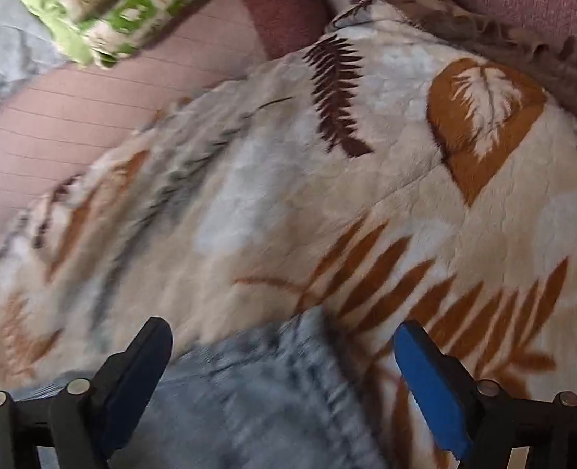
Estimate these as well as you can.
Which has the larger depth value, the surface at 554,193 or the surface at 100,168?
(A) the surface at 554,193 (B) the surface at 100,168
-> B
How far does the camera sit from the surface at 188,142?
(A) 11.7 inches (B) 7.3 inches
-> A
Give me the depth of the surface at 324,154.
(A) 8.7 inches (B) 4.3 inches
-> A
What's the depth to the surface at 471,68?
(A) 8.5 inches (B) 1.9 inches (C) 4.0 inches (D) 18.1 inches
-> A
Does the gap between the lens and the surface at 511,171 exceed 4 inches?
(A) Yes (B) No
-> A
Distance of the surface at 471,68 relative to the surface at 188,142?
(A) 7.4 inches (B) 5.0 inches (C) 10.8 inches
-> C
